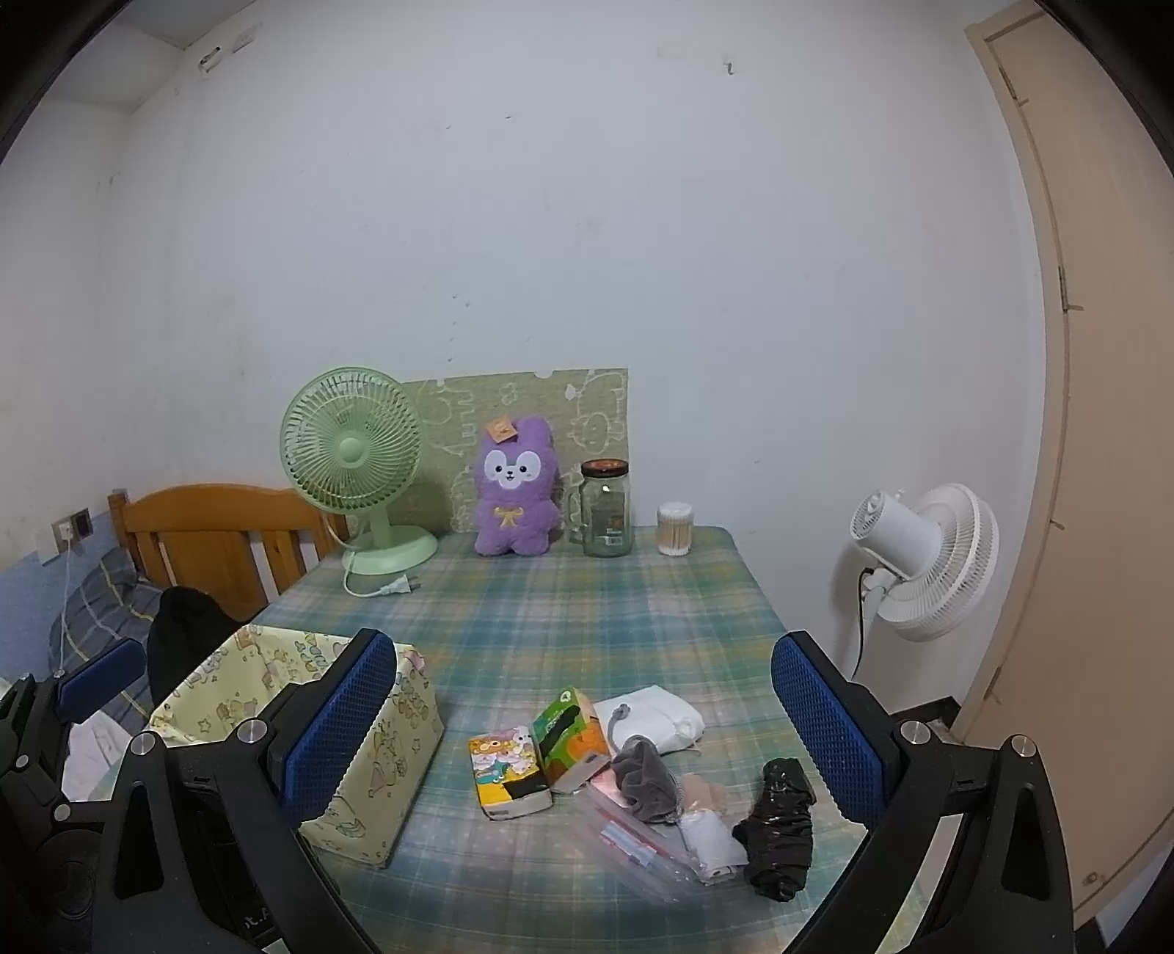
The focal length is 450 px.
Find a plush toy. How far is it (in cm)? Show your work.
Position in the image: (515, 475)
Opposite edges: (477, 487), (553, 485)
Apparent size = √((553 − 477)² + (487 − 485)²) = 76 px
Real size ≈ 12.2 cm
Distance from the camera = focal length × real size / apparent size = 450 × 12.2 / 76 = 72.2 cm
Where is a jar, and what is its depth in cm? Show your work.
Position in the image: (605, 498)
Opposite edges: (603, 458), (608, 556)
Apparent size = √((608 − 603)² + (556 − 458)²) = 98 px
Real size ≈ 14.9 cm
Distance from the camera = focal length × real size / apparent size = 450 × 14.9 / 98 = 68.4 cm
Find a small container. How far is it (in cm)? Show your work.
Position in the image: (674, 518)
Opposite edges: (674, 556), (676, 502)
Apparent size = √((676 − 674)² + (556 − 502)²) = 54 px
Real size ≈ 8.4 cm
Distance from the camera = focal length × real size / apparent size = 450 × 8.4 / 54 = 70.0 cm
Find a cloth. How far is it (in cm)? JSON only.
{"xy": [662, 717], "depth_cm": 32.9}
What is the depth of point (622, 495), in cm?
67.6
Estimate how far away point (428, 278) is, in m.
0.68
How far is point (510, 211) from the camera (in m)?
0.64
